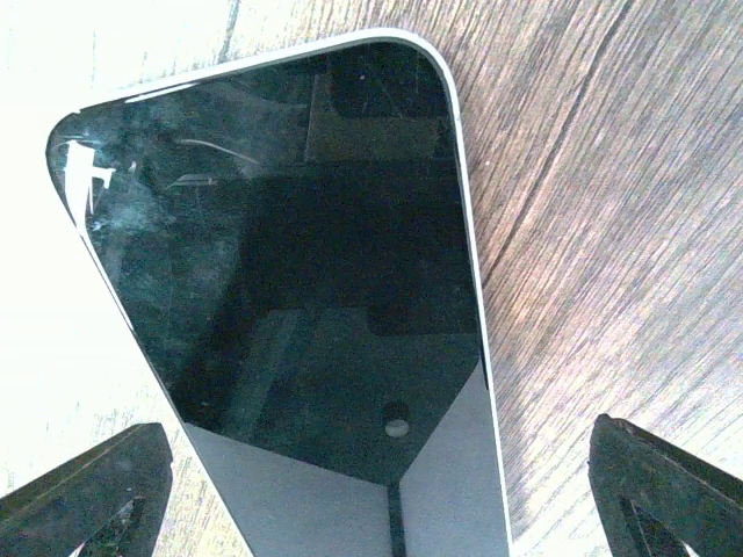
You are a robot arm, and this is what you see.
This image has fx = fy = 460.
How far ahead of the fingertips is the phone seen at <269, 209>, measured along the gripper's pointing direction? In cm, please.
0.8 cm more.
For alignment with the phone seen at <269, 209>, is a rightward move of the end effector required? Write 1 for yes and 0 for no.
0
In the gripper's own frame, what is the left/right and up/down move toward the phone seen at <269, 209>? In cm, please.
The gripper should go 2.0 cm left and 4.9 cm up.
